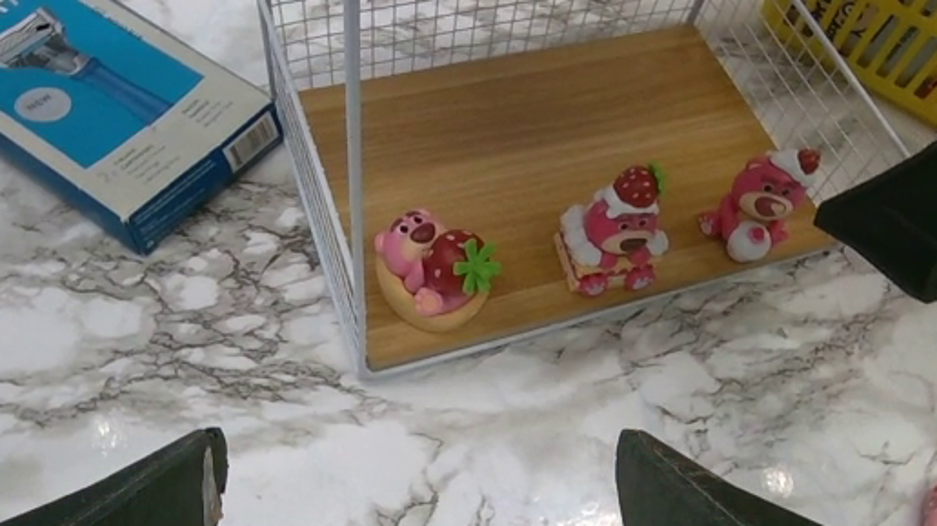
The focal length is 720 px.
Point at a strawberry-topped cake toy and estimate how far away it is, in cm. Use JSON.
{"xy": [437, 272], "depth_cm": 33.6}
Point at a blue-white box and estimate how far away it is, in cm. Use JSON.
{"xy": [70, 84], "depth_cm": 40.0}
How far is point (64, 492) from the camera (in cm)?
33.2
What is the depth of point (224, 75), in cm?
41.1
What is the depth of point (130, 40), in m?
0.42
